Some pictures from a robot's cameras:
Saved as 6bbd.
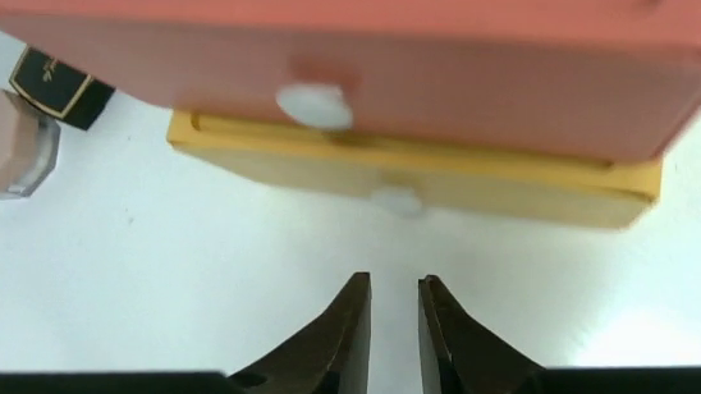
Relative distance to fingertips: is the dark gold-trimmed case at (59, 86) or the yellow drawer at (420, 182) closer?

the yellow drawer

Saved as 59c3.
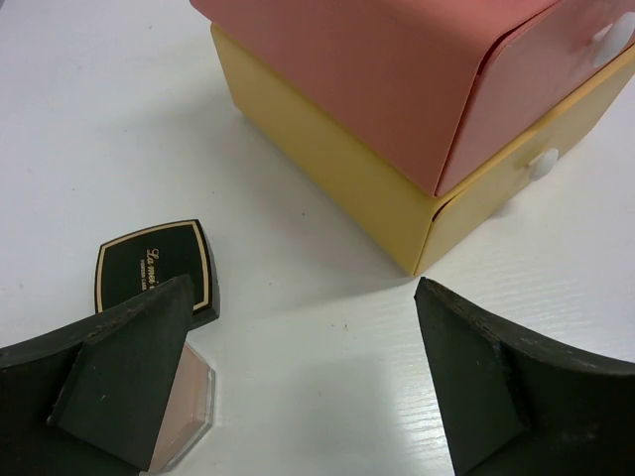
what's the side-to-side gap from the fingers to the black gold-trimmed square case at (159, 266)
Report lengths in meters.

0.086m to the left

